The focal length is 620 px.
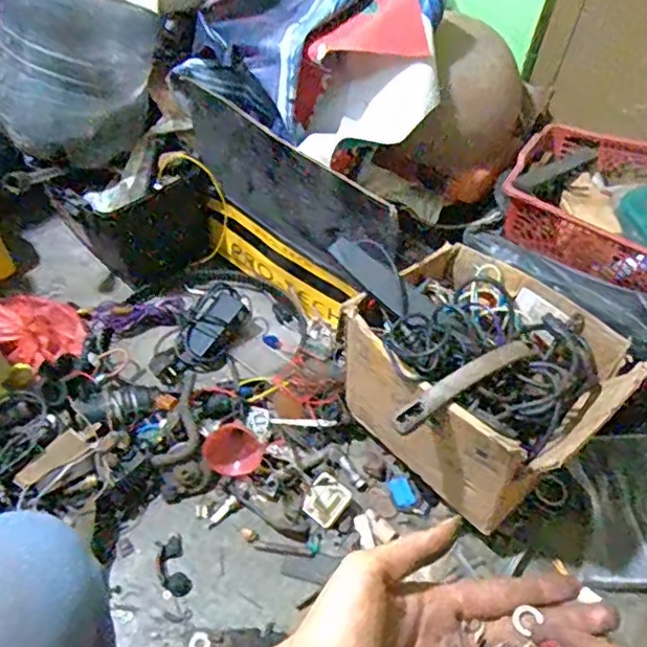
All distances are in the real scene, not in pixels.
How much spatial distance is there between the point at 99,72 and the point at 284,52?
0.373 m

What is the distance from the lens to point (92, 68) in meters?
0.961

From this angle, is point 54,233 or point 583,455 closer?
point 583,455

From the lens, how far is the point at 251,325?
3.419 ft

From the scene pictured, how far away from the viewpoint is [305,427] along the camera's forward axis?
904 mm

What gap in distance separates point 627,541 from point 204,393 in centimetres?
62.3

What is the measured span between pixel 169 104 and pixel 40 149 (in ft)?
0.707

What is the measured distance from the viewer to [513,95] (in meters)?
0.995

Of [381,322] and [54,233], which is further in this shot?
[54,233]

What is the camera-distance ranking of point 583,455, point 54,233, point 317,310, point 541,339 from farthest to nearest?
1. point 54,233
2. point 317,310
3. point 583,455
4. point 541,339

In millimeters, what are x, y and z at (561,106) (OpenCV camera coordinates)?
(382, -349, 993)

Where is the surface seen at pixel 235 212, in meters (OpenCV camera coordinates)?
(-0.149, -0.188, 1.042)

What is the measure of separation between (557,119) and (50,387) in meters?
0.880

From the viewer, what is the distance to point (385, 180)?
97.8 cm

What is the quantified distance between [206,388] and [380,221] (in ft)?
1.183

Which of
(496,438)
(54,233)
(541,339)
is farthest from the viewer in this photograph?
(54,233)

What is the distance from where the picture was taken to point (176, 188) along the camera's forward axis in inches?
40.16

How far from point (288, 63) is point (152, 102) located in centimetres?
36.7

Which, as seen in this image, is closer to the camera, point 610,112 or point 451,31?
point 451,31

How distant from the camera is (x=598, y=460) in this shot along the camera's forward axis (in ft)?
2.932

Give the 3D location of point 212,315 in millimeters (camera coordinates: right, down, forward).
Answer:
(-184, -13, 1020)

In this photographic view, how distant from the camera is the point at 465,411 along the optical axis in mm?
654

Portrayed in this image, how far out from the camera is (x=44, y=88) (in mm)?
936
